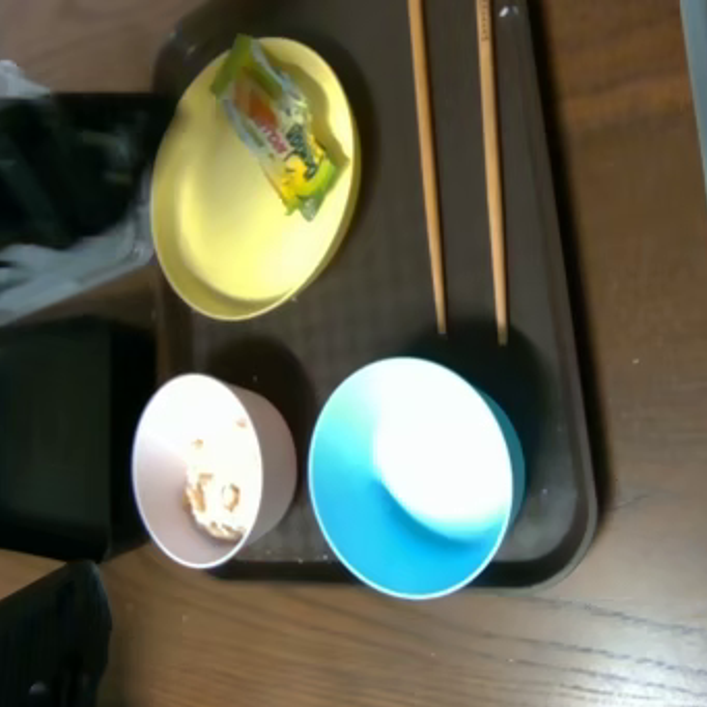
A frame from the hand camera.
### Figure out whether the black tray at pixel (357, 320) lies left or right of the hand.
left

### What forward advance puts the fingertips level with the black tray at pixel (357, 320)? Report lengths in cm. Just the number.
31.4

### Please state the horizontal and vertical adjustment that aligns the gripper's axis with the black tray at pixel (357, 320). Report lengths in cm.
left 3.3 and down 7.2

